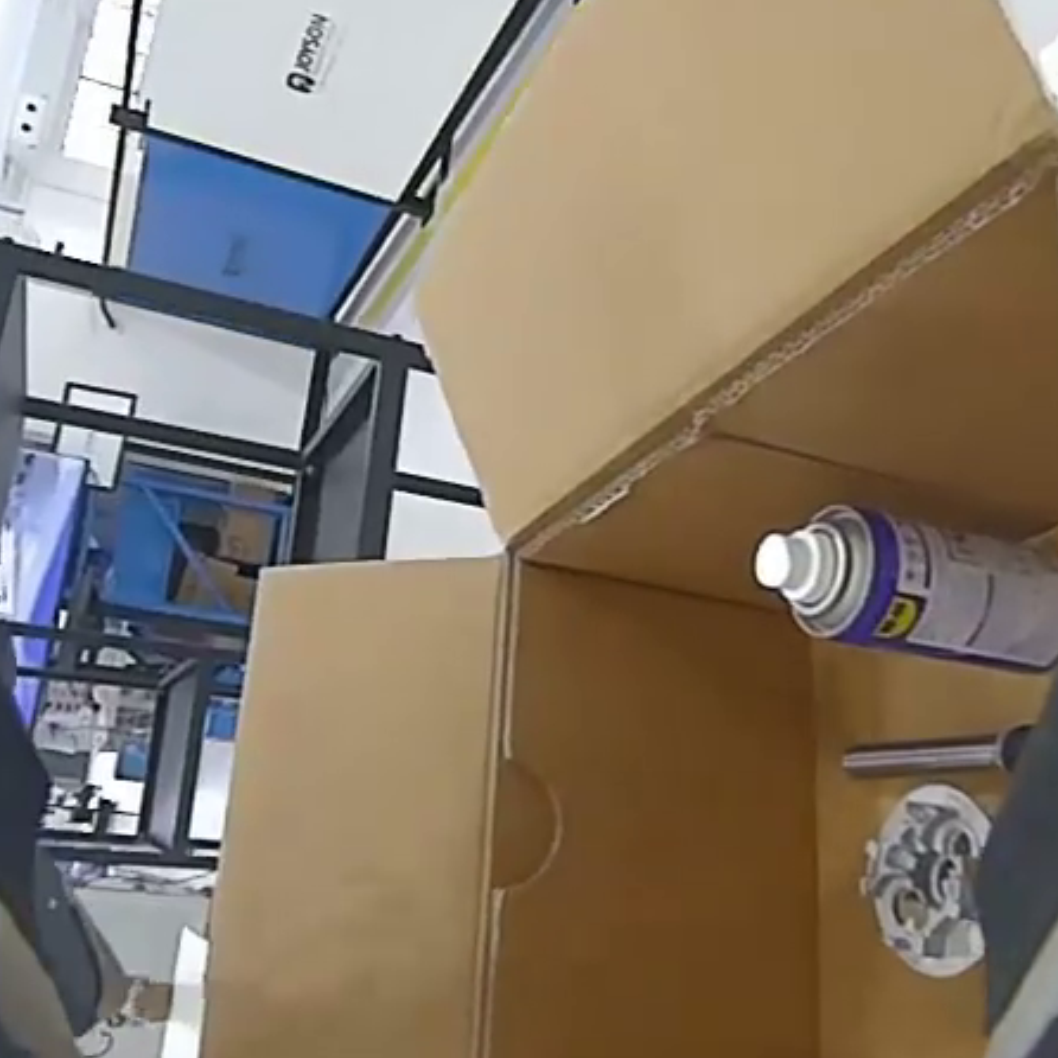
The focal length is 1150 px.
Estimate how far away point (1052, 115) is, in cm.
22.2
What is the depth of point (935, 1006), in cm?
41.7
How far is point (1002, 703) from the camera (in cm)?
41.5
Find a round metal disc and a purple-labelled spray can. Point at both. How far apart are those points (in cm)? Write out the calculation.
Round metal disc: pixel (923, 883), depth ≈ 35.9 cm
Purple-labelled spray can: pixel (952, 596), depth ≈ 35.6 cm
Difference across the image ≈ 9.0 cm
Depth difference = 35.9 - 35.6 = 0.3 cm
Straight-line distance = sqrt(difference across the image^2 + depth difference^2) = sqrt(9.0^2 + 0.3^2) = 9.0 cm
